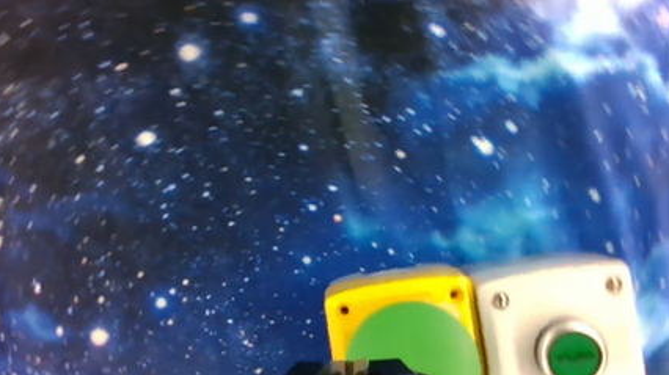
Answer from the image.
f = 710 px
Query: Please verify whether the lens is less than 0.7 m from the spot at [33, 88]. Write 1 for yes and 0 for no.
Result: 1
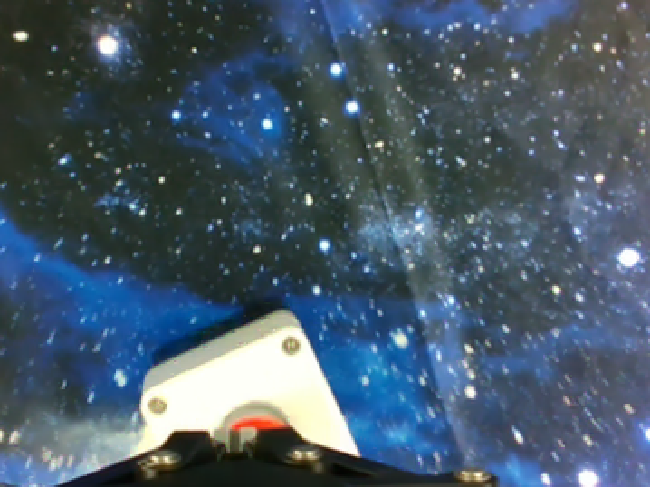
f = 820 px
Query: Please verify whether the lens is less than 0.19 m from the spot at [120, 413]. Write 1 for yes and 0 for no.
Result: 0
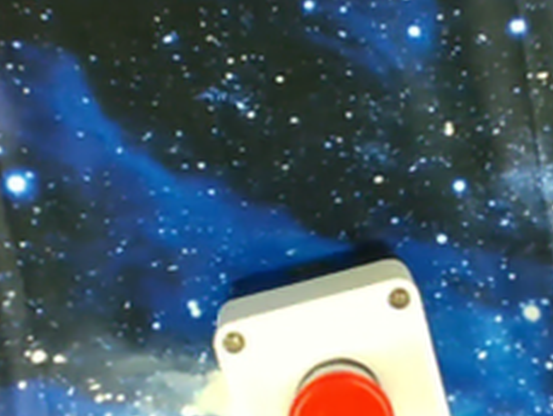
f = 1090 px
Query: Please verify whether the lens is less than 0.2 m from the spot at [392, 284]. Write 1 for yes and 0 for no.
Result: 0
